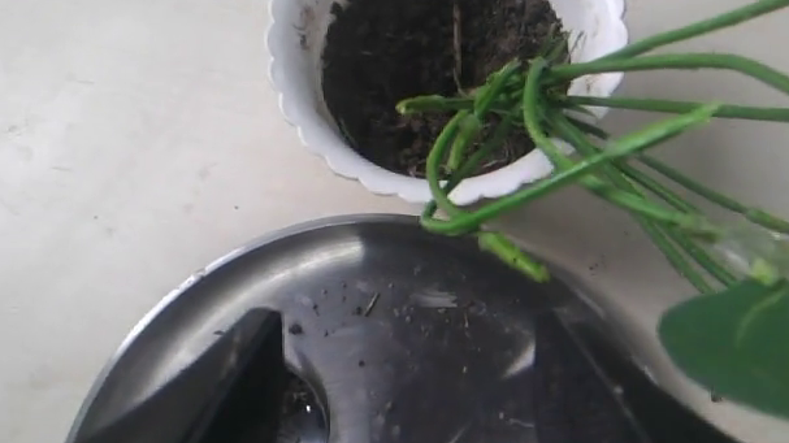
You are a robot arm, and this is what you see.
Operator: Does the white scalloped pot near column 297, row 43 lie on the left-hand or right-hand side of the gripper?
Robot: left
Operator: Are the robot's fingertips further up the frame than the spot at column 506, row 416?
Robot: yes
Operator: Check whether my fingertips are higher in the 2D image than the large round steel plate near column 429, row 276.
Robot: no
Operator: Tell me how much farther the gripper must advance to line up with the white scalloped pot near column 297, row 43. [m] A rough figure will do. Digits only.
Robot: 0.12
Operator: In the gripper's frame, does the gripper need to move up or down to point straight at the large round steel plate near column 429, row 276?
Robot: down
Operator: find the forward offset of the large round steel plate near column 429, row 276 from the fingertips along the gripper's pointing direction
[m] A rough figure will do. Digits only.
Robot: 0.13
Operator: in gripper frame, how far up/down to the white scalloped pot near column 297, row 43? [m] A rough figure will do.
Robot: up: 0.04
